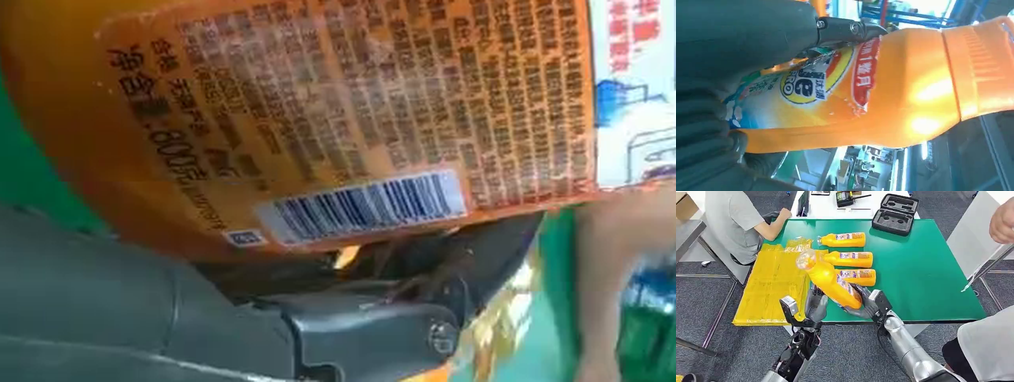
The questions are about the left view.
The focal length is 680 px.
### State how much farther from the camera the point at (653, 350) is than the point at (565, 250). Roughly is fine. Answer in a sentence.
Measured from the camera, the point at (653, 350) sits behind the point at (565, 250) by 1.9 metres.

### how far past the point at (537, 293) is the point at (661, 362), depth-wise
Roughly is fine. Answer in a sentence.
Compared with the point at (537, 293), the point at (661, 362) is farther from the lens by 1.9 metres.

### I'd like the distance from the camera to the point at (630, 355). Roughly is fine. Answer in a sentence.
The camera's distance to the point at (630, 355) comes out to 2.8 metres.

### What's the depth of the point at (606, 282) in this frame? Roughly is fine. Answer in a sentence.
Seen from the camera, the point at (606, 282) lies at a depth of 0.8 metres.

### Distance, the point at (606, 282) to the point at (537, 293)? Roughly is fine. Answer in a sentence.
The point at (606, 282) and the point at (537, 293) are 0.1 metres apart.

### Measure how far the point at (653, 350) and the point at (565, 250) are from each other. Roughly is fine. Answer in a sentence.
Going straight from the point at (653, 350) to the point at (565, 250) covers 2.3 metres.

